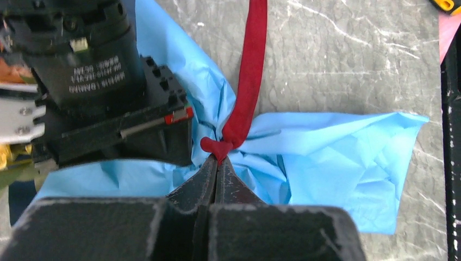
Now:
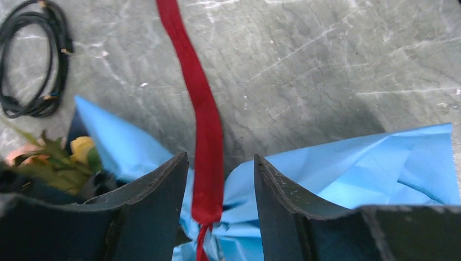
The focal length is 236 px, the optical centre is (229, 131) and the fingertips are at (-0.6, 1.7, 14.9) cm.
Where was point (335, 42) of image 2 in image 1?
[366, 82]
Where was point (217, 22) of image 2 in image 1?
[291, 17]
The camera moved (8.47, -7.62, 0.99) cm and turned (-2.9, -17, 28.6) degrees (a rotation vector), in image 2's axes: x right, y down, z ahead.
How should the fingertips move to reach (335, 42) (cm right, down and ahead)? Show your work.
Match in image 1: (366, 82)
Lens distortion: small
Without the rotation = (366, 82) rotated by (2.9, 17, -28.6) degrees = (424, -39)
Shift in x = 424 − 335 = 89 px
Pixels from centre = 424 − 229 = 195 px
Depth = (focal length × move right − pixels from centre × move ahead) ÷ shift = (236 × 8.47 − 195 × 0.99) ÷ 89 = (1998.92 − 193.05) ÷ 89 = 1805.87 ÷ 89 = 20.3 cm
Right of the camera ≈ 9.2 cm
Down from the camera ≈ -7.8 cm
Offset = (right, down, depth) − fingertips = (9.2, -7.8, 20.3) − (-0.6, 1.7, 14.9) = (9.8, -9.5, 5.4) cm
Would closing now pinch that exact spot? no
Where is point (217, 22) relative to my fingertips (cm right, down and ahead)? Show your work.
Match in image 1: (291, 17)
Lens distortion: small
Without the rotation = (291, 17) rotated by (2.9, 17, -28.6) degrees = (297, -45)
Shift in x = 297 − 217 = 80 px
Pixels from centre = 297 − 229 = 68 px
Depth = (focal length × move right − pixels from centre × move ahead) ÷ shift = (236 × 8.47 − 68 × 0.99) ÷ 80 = (1998.92 − 67.32) ÷ 80 = 1931.6 ÷ 80 = 24.1 cm
Right of the camera ≈ -1.3 cm
Down from the camera ≈ -11.3 cm
Offset = (right, down, depth) − fingertips = (-1.3, -11.3, 24.1) − (-0.6, 1.7, 14.9) = (-0.7, -13.0, 9.2) cm
Would closing now pinch that exact spot? no
